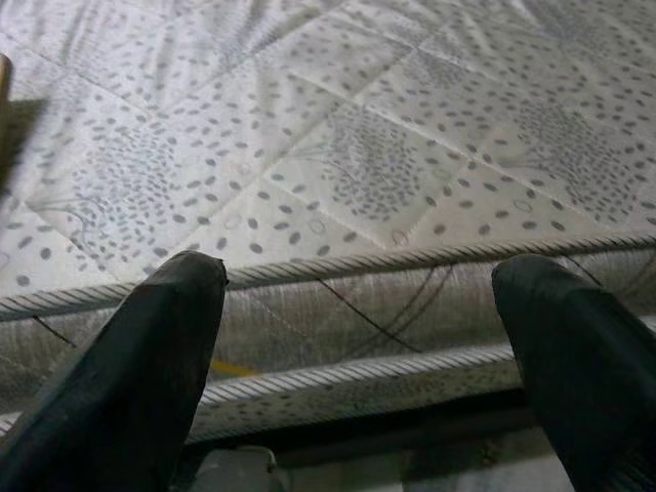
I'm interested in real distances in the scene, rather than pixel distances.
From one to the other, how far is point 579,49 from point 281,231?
0.338 meters

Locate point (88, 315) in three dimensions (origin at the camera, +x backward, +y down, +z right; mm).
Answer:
(-216, 37, -124)

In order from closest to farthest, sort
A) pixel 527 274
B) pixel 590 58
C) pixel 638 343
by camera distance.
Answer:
pixel 638 343 < pixel 527 274 < pixel 590 58

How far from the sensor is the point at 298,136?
11.62 inches

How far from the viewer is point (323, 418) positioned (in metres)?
0.319

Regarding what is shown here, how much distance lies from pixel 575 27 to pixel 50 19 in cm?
49.1

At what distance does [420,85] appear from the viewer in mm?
338

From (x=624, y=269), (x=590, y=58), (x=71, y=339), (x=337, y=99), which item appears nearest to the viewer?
(x=71, y=339)

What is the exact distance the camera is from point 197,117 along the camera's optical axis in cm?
30.5

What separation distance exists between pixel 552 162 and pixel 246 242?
0.217 metres

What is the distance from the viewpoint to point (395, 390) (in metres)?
0.291

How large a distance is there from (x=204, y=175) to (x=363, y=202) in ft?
0.340

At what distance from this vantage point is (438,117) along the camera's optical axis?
315 millimetres

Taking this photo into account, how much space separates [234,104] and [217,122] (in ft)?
0.078

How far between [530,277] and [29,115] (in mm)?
348

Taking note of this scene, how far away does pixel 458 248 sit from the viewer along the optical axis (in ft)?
0.804

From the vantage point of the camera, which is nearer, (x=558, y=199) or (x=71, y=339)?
(x=71, y=339)

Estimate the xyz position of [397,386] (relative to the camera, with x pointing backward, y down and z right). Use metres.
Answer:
(-0.285, 0.098, 0.047)

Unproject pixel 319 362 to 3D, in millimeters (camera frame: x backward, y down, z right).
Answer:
(-249, 71, -5)

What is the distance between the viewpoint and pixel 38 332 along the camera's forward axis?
0.213 meters

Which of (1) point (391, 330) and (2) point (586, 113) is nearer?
(1) point (391, 330)

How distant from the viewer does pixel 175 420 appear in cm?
7.3

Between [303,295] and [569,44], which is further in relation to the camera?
[569,44]
